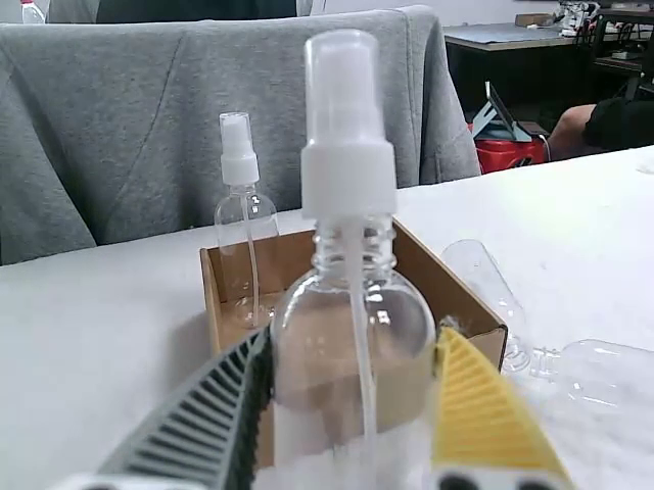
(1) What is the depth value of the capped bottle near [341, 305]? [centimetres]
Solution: About 10.2 centimetres
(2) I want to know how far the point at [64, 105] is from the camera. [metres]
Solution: About 0.431 metres
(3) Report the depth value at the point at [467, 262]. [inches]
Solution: About 15.4 inches
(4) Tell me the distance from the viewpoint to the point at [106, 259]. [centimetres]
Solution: About 44.4 centimetres
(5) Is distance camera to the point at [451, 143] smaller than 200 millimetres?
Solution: No
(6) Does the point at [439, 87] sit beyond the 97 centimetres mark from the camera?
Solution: No
